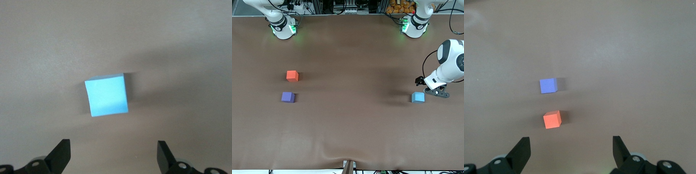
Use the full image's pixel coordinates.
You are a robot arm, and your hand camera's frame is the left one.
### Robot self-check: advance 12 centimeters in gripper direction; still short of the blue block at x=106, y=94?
No.

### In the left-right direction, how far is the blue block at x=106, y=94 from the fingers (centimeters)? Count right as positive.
-1.6

